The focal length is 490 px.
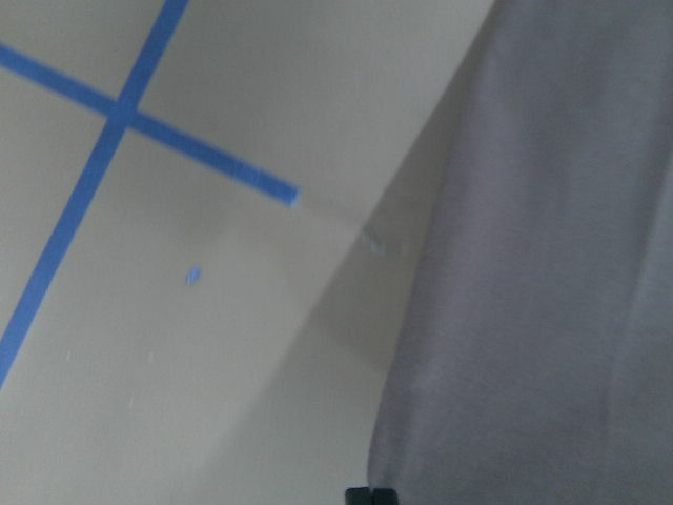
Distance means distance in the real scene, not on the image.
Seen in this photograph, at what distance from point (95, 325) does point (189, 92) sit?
0.413 feet

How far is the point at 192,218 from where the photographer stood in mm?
244

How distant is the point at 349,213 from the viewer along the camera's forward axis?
0.246m

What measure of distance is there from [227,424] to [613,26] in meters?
0.278

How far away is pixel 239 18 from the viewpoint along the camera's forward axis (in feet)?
0.789

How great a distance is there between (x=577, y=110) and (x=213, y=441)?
24.9 centimetres

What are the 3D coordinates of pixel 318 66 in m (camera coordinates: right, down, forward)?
(-0.009, -0.093, 0.242)

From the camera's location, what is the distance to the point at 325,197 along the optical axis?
24.5cm

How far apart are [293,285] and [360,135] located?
0.082 meters

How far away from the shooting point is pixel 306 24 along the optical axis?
0.792 feet

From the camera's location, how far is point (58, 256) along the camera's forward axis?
0.800 feet

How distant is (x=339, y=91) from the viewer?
9.57 inches

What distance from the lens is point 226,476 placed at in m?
0.251

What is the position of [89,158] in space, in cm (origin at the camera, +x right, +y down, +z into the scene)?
(-12.2, -4.8, 24.2)

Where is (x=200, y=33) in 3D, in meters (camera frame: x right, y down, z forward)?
(-0.067, -0.109, 0.240)

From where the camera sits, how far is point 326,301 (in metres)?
0.248

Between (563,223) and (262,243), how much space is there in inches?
6.01

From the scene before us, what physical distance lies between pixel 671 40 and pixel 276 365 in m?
0.257
